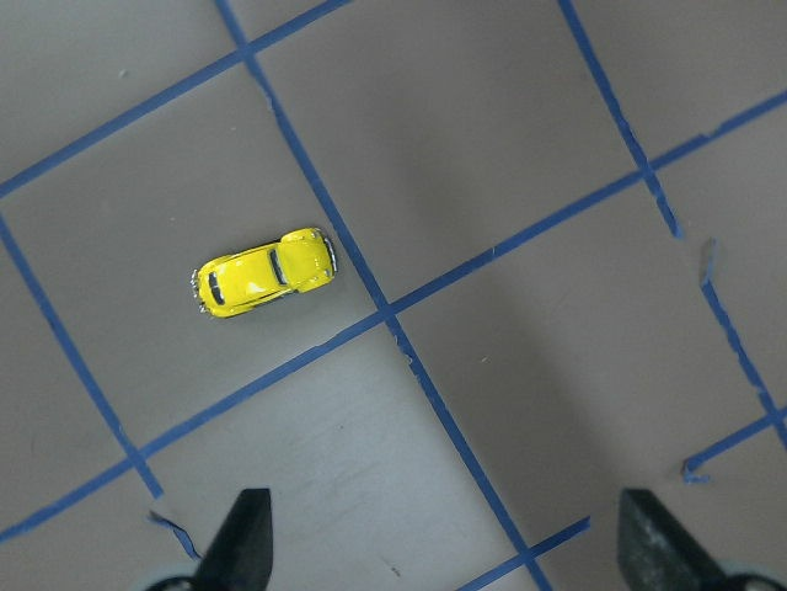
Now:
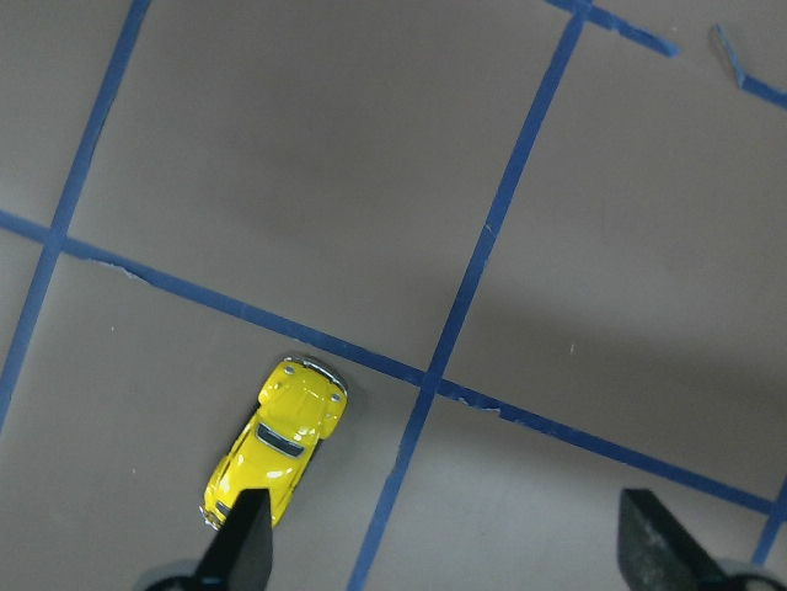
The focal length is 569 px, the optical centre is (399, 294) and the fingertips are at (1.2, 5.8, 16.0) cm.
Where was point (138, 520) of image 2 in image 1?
[148, 248]
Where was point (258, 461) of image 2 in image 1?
[252, 271]
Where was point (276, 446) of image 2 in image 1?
[273, 269]
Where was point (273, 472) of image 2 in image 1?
[253, 284]
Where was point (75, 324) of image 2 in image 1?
[213, 110]
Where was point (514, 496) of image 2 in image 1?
[379, 420]
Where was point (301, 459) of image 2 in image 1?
[278, 290]
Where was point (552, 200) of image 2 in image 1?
[541, 263]
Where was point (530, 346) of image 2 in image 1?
[460, 337]
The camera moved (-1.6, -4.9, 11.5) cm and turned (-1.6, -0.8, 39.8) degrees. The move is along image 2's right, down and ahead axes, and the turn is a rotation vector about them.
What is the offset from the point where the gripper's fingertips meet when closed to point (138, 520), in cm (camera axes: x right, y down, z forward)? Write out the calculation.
In image 1: (148, 248)
Lens distortion: small
Corrected for the turn = (148, 248) rotated by (1.6, 0.8, -39.8) degrees = (180, 401)
Parallax in y = 401 - 520 = -119 px
Pixels from centre = 401 - 294 = 107 px
Depth = (focal length * move down - pixels from centre * move ahead) / parallax = (569 * (-4.9) - 107 * 11.5) / (-119) = (-2788.1 - 1230.5) / (-119) = -4018.6 / (-119) = 33.8 cm
Right of the camera = (x - centre x) * depth / focal length = (138 - 399) * 33.8 / 569 = -15.5 cm
Down from the camera = (y - centre y) * depth / focal length = (520 - 294) * 33.8 / 569 = 13.4 cm
From the fingertips = (right, down, depth) - fingertips = (-15.5, 13.4, 33.8) - (1.2, 5.8, 16.0) = (-16.7, 7.6, 17.8) cm
Would closing now pinch that exact spot? no
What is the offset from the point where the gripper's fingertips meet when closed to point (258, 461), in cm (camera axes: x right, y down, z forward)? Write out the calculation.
In image 1: (252, 271)
Lens distortion: small
Corrected for the turn = (252, 271) rotated by (1.6, 0.8, -39.8) degrees = (274, 353)
Parallax in y = 353 - 461 = -108 px
Pixels from centre = 353 - 294 = 59 px
Depth = (focal length * move down - pixels from centre * move ahead) / parallax = (569 * (-4.9) - 59 * 11.5) / (-108) = (-2788.1 - 678.5) / (-108) = -3466.6 / (-108) = 32.1 cm
Right of the camera = (x - centre x) * depth / focal length = (258 - 399) * 32.1 / 569 = -8.0 cm
Down from the camera = (y - centre y) * depth / focal length = (461 - 294) * 32.1 / 569 = 9.4 cm
From the fingertips = (right, down, depth) - fingertips = (-8.0, 9.4, 32.1) - (1.2, 5.8, 16.0) = (-9.2, 3.6, 16.1) cm
Would closing now pinch that exact spot? no
